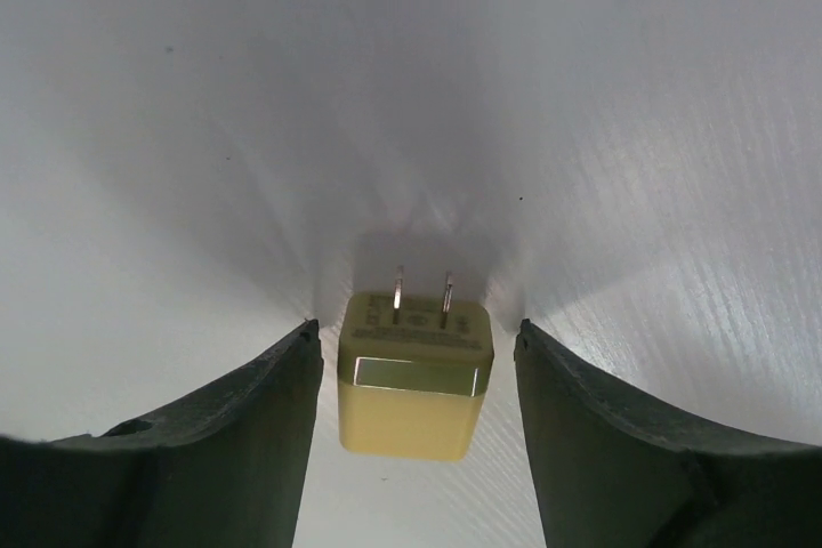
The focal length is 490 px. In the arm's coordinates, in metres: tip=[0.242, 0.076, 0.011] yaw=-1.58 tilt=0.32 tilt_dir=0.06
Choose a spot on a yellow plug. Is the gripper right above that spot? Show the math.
Yellow plug: pixel (413, 388)
Going straight down, the gripper lands at: (419, 330)
Error right in the picture: about -0.001 m
Error up in the picture: about -0.003 m
Picture right, in the arm's axes = (cos(yaw), sin(yaw)) = (cos(-1.58), sin(-1.58)) = (-0.009, -1.000)
Picture up, in the arm's axes = (-sin(yaw), cos(yaw)) = (1.000, -0.009)
Move = error right * picture right + error up * picture up = -0.001 * (-0.009, -1.000) + (-0.003) * (1.000, -0.009) = (-0.003, 0.001) m
Goal = tip + move = (0.242, 0.076) + (-0.003, 0.001) = (0.239, 0.077) m
Length of the move = sqrt((-0.003)^2 + 0.001^2) = 0.003 m
Lined up (within 0.02 m)? 0.003 < 0.02, so yes
